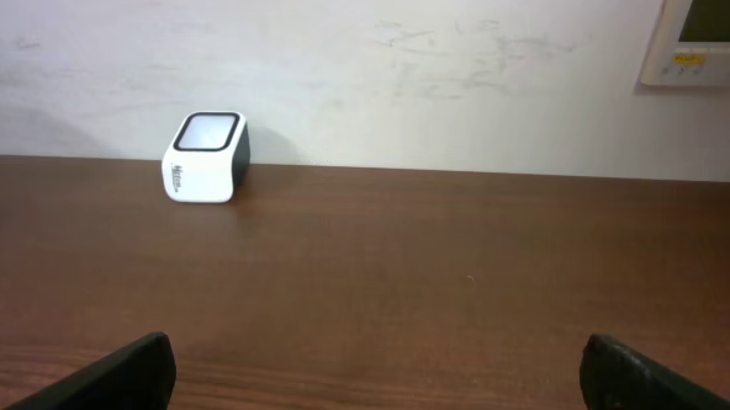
What is the distance between the camera and the surface at (9, 266)?
40.7 centimeters
Seen from the camera, which is farther off, the surface at (154, 137) or the surface at (342, 303)?
the surface at (154, 137)
What's the camera depth reading for the surface at (497, 73)?
56.8 centimeters
In this picture, how far from the camera is the surface at (286, 92)?
60.1 centimeters
Would you say the surface at (670, 110) lies more than 100 centimeters from where the camera is?
no
Measure how far the surface at (497, 73) and the surface at (9, 266) are from each other.
62.5 centimeters
